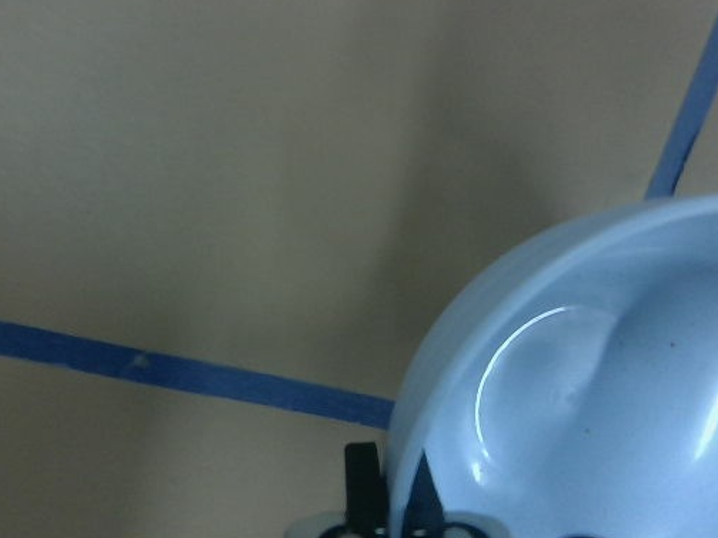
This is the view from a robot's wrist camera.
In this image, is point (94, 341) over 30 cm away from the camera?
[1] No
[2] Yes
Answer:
1
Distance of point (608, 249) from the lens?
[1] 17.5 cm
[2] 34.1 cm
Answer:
1
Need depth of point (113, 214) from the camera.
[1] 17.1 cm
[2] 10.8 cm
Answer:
1
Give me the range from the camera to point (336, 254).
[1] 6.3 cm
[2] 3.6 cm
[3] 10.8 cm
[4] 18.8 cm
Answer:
4
